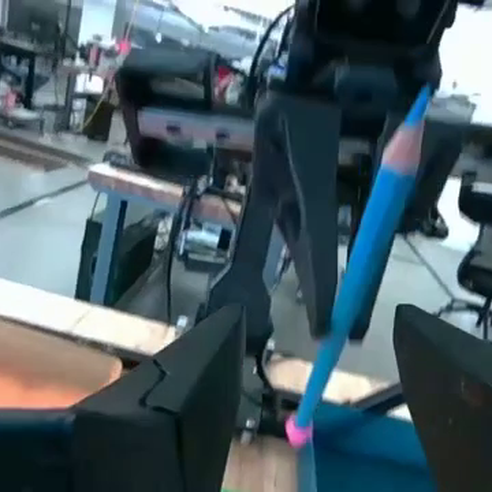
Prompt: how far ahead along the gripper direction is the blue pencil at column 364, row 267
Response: 0.7 in

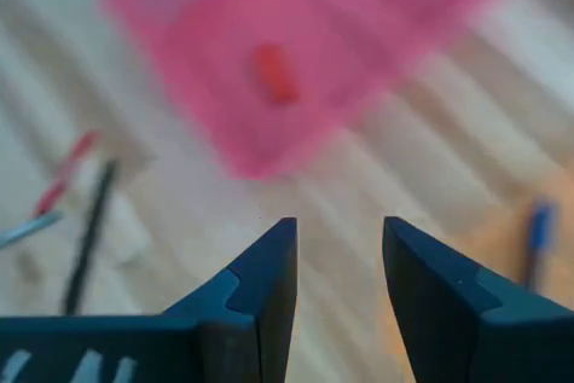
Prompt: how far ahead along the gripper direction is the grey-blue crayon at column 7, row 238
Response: 8.3 in

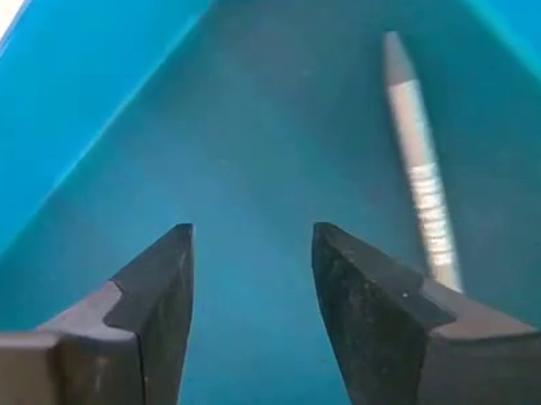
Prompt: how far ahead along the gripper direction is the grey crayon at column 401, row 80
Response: 1.2 in

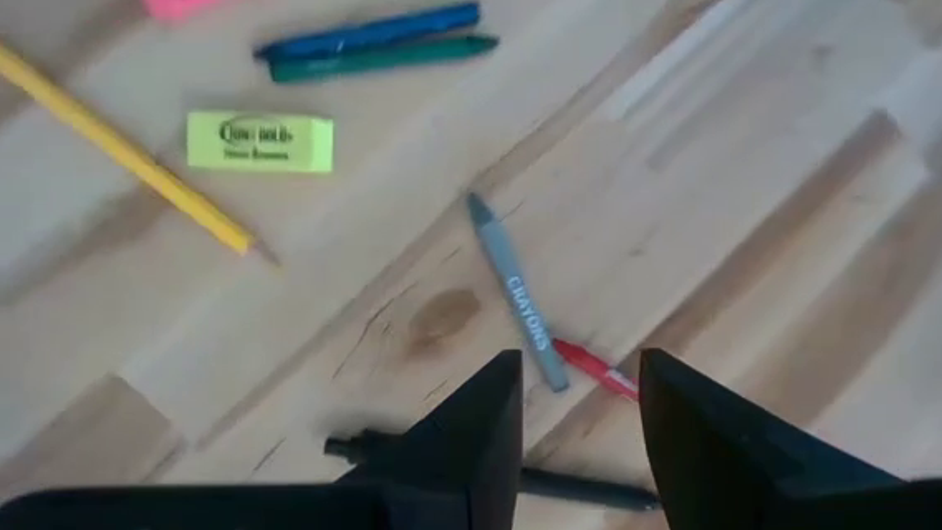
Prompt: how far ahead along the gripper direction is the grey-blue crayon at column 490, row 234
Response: 4.7 in

